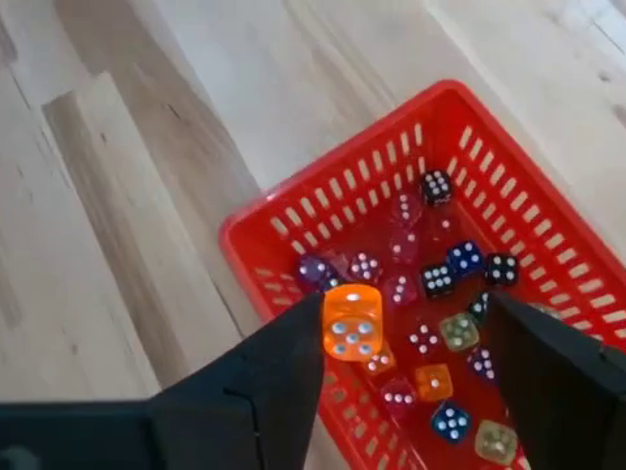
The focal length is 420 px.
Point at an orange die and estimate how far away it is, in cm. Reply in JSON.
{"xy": [434, 385], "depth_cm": 18.1}
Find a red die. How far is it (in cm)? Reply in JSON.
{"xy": [406, 214], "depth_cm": 20.6}
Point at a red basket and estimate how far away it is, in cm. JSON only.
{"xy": [444, 135], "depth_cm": 18.6}
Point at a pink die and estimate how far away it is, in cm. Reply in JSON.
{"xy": [365, 266], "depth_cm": 19.9}
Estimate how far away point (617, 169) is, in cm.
21.3
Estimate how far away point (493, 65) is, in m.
0.23
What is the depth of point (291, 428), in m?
0.07
